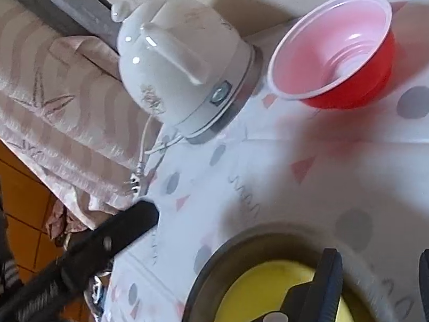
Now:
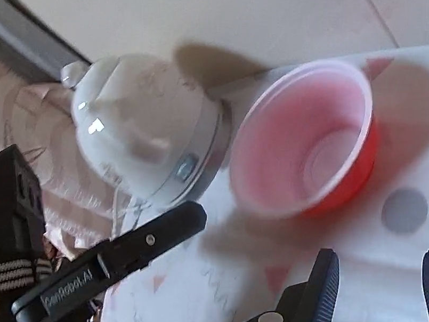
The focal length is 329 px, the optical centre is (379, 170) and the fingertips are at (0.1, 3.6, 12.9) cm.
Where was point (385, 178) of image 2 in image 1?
[399, 81]
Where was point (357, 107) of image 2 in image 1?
[378, 28]
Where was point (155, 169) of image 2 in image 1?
[192, 92]
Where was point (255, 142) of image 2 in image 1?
[289, 54]
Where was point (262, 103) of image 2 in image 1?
[297, 29]
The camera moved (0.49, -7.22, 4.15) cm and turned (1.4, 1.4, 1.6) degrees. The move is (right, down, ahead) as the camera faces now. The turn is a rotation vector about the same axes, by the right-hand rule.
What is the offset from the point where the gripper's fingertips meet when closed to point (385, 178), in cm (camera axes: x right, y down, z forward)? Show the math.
Match in image 1: (399, 81)
Lens distortion: small
Without the rotation = (399, 81) rotated by (-1.4, -1.4, -1.6) degrees = (388, 89)
Disparity in y = 89 − 178 = -89 px
Pixels from centre = 89 − 170 = -81 px
Depth = (focal length × move down − pixels from centre × move ahead) / disparity = (329 × (-7.22) − (-81) × 4.15) / (-89) = (-2375.38 − (-336.15)) / (-89) = -2039.23 / (-89) = 22.9 cm
Right of the camera = (x − centre x) × depth / focal length = (385 − 379) × 22.9 / 329 = 0.4 cm
Down from the camera = (y − centre y) × depth / focal length = (178 − 170) × 22.9 / 329 = 0.6 cm
Offset = (right, down, depth) − fingertips = (0.4, 0.6, 22.9) − (0.1, 3.6, 12.9) = (0.3, -3.0, 10.0) cm
Between the fingers? no
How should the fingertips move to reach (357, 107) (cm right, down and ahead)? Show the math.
Match in image 1: (378, 28)
Lens distortion: too large to triangulate
Estimated depth ≈ 22.8 cm
Right of the camera = (x − centre x) × depth / focal length = (357 − 379) × 22.8 / 329 = -1.5 cm
Down from the camera = (y − centre y) × depth / focal length = (107 − 170) × 22.8 / 329 = -4.4 cm
Offset = (right, down, depth) − fingertips = (-1.5, -4.4, 22.8) − (0.1, 3.6, 12.9) = (-1.6, -8.0, 9.9) cm
Between the fingers? no
